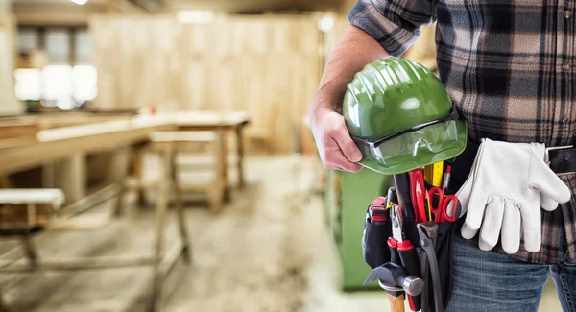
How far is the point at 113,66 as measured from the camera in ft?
29.2

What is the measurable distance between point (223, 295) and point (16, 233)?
119 centimetres

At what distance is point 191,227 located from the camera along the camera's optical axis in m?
4.07

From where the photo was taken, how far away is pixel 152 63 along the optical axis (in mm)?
8875

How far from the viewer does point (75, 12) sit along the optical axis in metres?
12.1

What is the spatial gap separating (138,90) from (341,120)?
29.1 feet

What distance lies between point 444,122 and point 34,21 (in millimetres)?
14224

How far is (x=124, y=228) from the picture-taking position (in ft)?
13.2

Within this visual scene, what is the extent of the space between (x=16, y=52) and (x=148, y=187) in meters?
4.21

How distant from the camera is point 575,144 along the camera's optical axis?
723mm

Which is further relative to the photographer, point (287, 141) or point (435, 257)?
point (287, 141)

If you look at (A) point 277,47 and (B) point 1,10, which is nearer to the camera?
(B) point 1,10

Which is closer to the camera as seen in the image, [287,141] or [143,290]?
[143,290]

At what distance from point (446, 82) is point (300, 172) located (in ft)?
20.0

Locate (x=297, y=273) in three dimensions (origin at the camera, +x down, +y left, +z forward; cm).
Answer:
(77, -6, 299)

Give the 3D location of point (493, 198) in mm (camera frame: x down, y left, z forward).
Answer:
(66, -321, 707)

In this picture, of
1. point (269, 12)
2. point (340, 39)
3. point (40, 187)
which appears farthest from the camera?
point (269, 12)

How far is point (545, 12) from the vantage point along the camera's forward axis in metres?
0.69

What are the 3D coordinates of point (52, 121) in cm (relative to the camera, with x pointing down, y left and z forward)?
(-35, 238, 458)

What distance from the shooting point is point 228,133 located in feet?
28.2

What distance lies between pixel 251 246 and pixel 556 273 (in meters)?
2.95

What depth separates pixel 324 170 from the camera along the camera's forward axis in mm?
4262

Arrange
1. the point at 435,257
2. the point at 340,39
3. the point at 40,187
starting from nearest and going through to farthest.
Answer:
1. the point at 435,257
2. the point at 340,39
3. the point at 40,187
